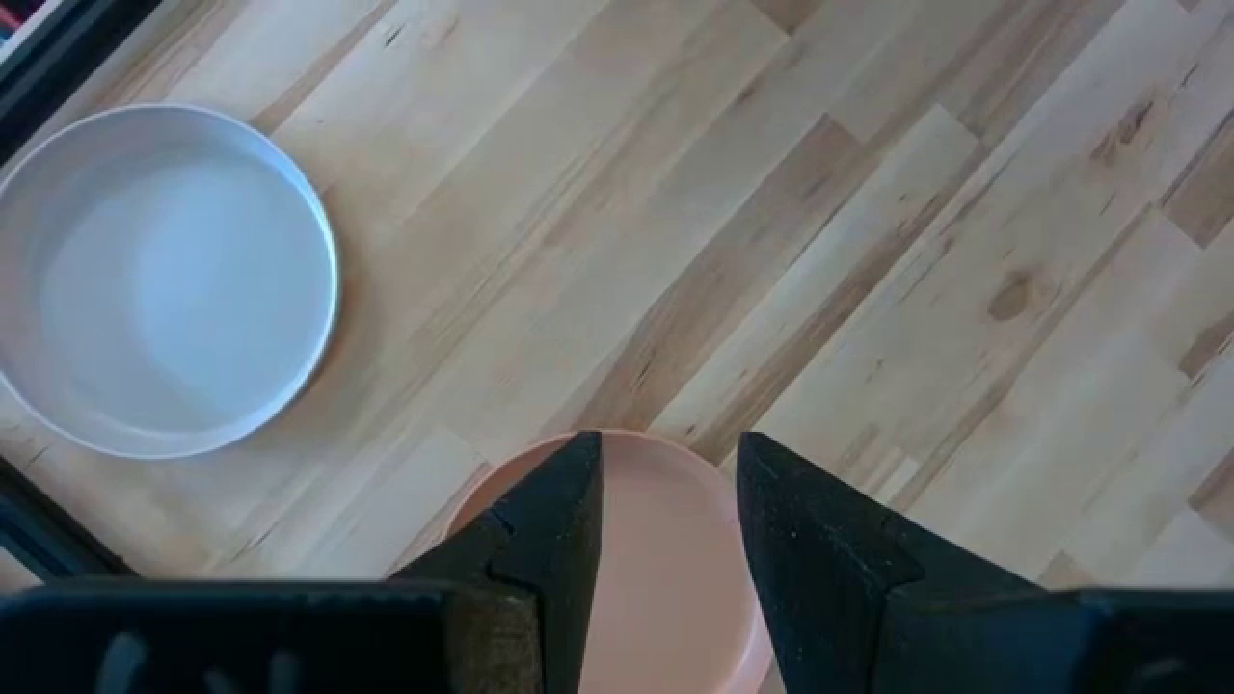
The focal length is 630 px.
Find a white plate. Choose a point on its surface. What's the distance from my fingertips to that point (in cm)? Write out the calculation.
Where the fingertips would meet: pixel (678, 461), depth ≈ 11.0 cm
White plate: pixel (168, 259), depth ≈ 34.2 cm
Ahead = object depth − fingertip depth = 34.2 − 11.0 = 23.2 cm
Right of the fingertips ≈ -26.0 cm
Down from the fingertips ≈ -7.0 cm
Distance = √(ahead² + right² + down²) = √(23.2² + (-26.0)² + (-7.0)²) = 35.5 cm
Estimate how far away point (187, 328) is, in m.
0.341
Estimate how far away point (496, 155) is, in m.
0.351
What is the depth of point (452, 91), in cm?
35.1
